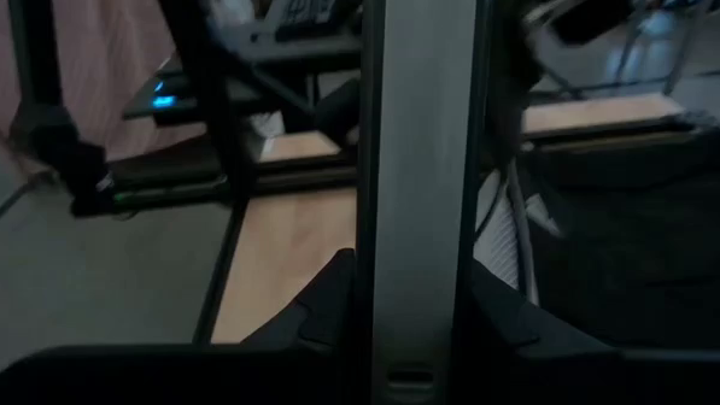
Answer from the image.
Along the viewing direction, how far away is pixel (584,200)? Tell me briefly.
Roughly 47.0 centimeters.
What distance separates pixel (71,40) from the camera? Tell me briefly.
Roughly 181.8 centimeters.
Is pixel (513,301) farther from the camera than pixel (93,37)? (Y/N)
N
